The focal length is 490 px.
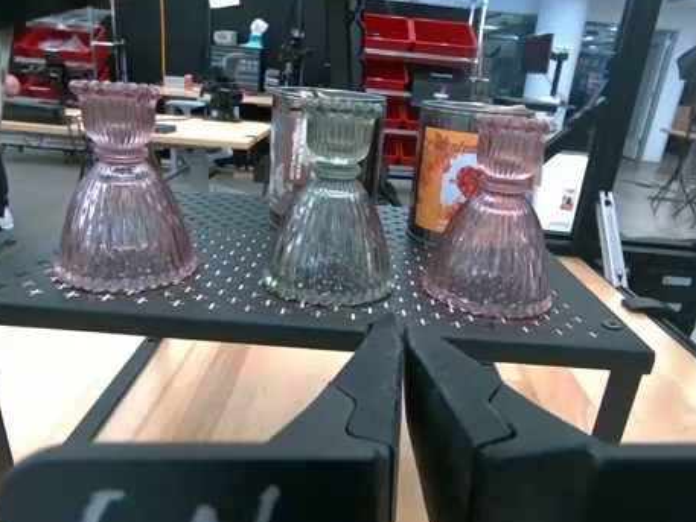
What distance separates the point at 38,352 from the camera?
1.338 ft

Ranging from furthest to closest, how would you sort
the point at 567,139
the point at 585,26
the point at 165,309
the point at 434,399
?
the point at 585,26
the point at 567,139
the point at 165,309
the point at 434,399

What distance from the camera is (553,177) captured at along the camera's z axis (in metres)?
0.734

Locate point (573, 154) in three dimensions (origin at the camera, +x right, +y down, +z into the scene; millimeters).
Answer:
(333, -157, 720)

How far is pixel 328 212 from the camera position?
0.229 m

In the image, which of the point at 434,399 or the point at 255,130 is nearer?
the point at 434,399

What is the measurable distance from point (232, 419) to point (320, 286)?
0.582 feet

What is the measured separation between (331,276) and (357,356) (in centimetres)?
14.3

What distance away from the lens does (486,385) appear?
0.241 feet

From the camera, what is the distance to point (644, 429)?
37.0 centimetres

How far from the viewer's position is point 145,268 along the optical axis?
0.225m

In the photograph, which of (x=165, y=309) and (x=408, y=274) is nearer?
(x=165, y=309)

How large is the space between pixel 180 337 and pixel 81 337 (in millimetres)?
277

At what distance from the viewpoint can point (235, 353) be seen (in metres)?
0.432

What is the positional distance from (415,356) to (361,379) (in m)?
0.017

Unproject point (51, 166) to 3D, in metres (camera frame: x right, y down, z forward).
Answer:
(-2.540, -0.807, 4.250)

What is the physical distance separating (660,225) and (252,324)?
0.823 m

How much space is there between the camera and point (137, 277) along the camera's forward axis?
224 millimetres

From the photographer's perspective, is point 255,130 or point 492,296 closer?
point 492,296

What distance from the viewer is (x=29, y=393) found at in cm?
36.2

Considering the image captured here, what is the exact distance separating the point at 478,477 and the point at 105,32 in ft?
14.080

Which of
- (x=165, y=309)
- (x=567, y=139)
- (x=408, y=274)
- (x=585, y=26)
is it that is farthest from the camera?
(x=585, y=26)

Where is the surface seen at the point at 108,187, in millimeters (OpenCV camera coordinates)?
(-108, -33, 224)
